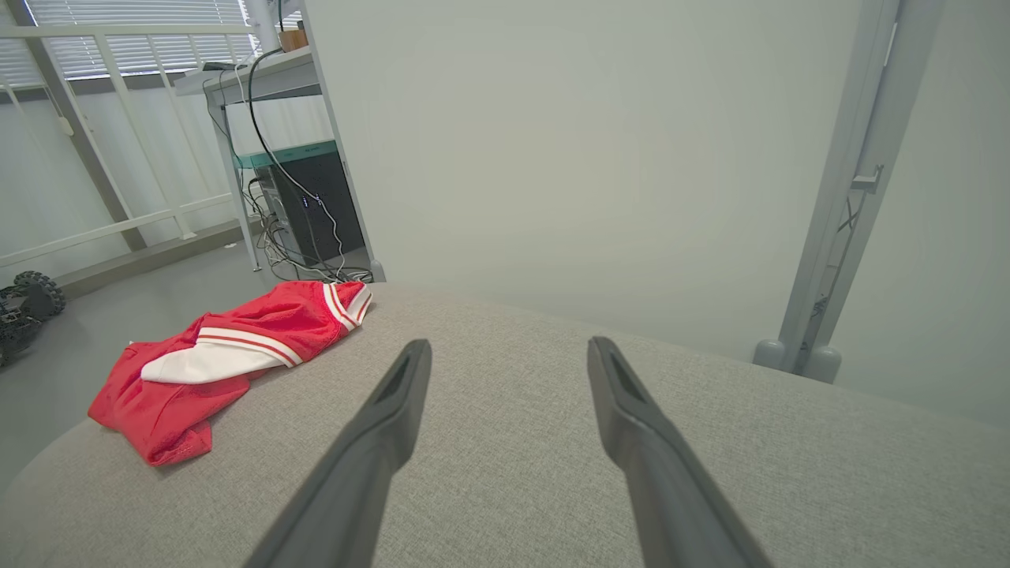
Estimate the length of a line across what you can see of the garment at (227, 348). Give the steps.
Physical span ≈ 24.3 cm
Edges: (124, 435), (309, 281)
Span in pixels = sqrt((309 - 124)^2 + (435 - 281)^2) = 241 px
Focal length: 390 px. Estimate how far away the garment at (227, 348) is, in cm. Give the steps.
Depth = focal length * physical span / span in pixels = 390 * 24.3 / 241 = 39.3 cm
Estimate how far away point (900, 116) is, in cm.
41.5
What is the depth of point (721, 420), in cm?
29.6
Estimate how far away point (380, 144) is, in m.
0.90
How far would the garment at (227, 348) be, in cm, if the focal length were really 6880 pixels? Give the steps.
Depth = focal length * physical span / span in pixels = 6880 * 24.3 / 241 = 693.7 cm
